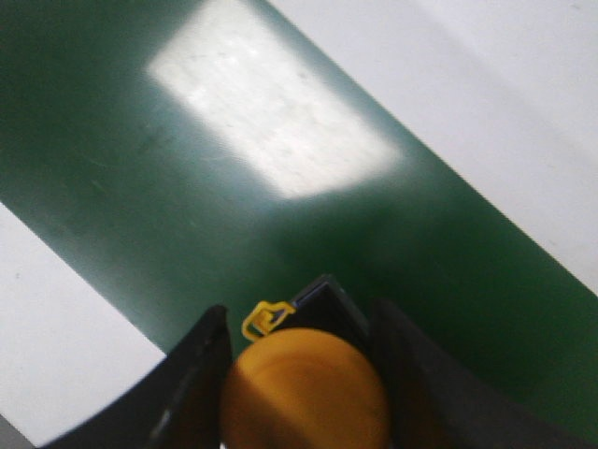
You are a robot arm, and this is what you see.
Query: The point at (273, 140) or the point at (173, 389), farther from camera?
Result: the point at (273, 140)
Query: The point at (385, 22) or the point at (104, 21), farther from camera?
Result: the point at (385, 22)
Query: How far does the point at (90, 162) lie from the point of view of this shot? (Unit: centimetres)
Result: 21.0 centimeters
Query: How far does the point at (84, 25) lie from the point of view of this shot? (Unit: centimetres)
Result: 20.9 centimeters
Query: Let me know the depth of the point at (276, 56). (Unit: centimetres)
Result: 20.3 centimeters
